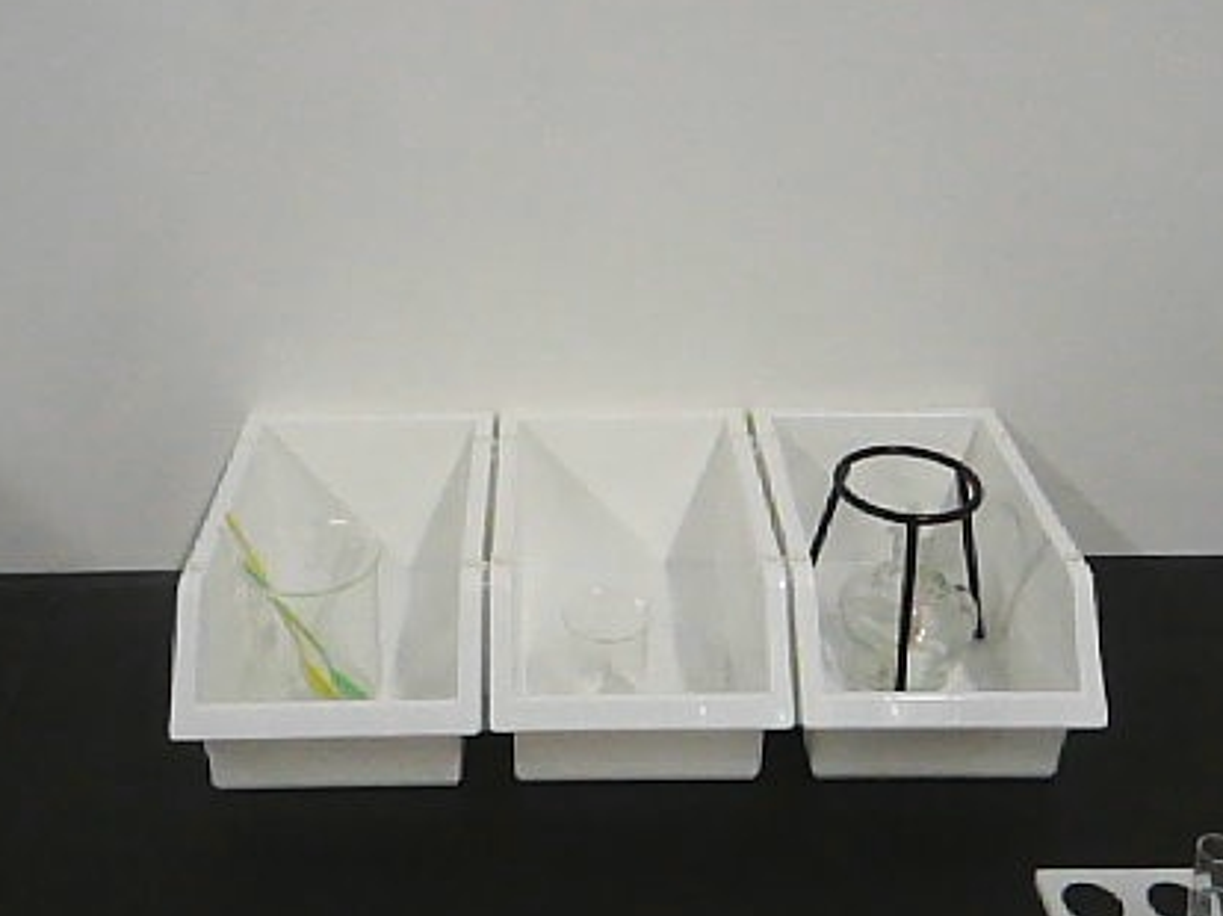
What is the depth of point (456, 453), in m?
0.910
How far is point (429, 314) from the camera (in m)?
0.887
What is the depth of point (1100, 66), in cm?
83.7
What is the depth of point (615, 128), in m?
0.844
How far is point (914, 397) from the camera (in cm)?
91.4
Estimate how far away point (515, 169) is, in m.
0.853
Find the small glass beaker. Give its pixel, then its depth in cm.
(607, 630), 87.9 cm
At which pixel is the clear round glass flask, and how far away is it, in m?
(940, 636), 0.875 m
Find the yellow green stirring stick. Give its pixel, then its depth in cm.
(326, 681), 83.0 cm
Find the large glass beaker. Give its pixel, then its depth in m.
(302, 586), 0.928 m
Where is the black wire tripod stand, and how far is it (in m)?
(840, 491), 0.918 m
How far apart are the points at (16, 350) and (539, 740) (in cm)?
41.0
